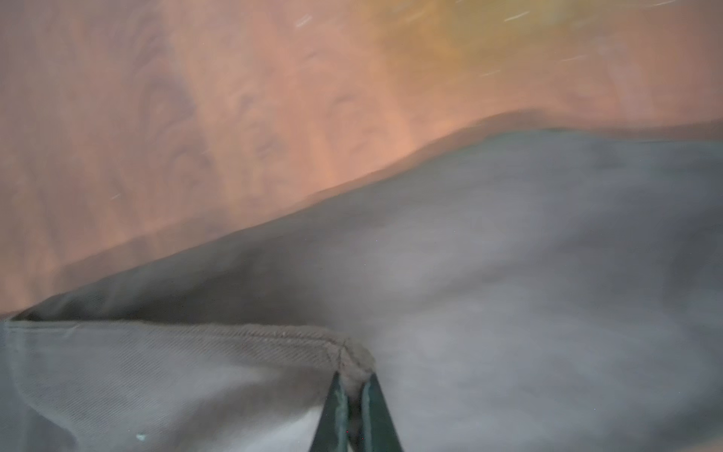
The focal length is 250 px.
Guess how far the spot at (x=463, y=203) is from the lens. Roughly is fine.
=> 21 cm.
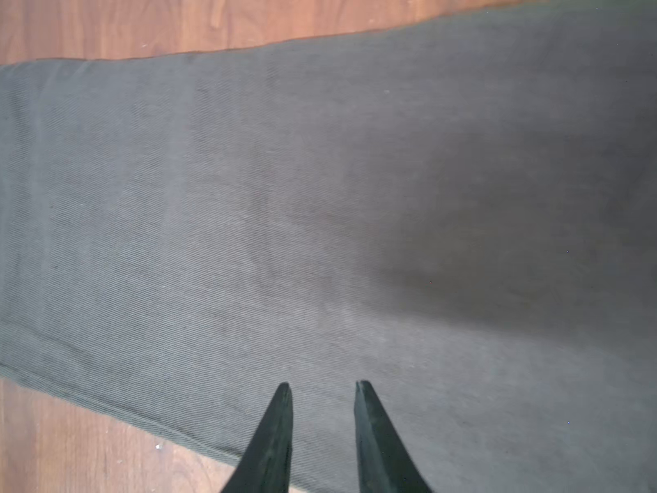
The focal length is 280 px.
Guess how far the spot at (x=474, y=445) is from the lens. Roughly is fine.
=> 15 cm.
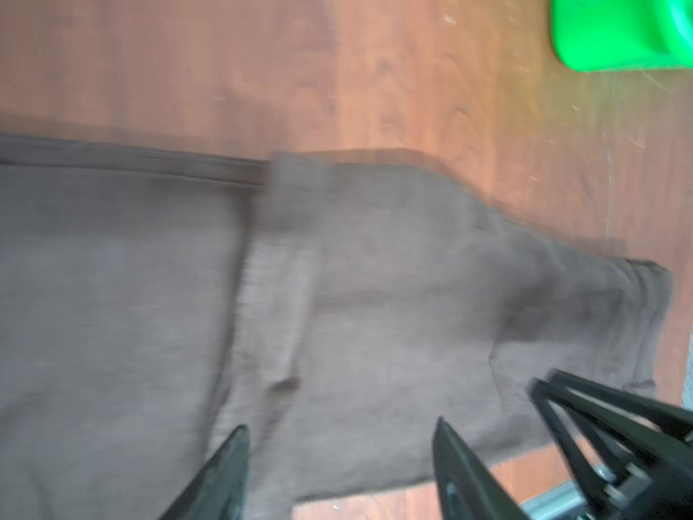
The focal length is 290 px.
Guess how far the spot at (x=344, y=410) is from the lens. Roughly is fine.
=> 23 cm.
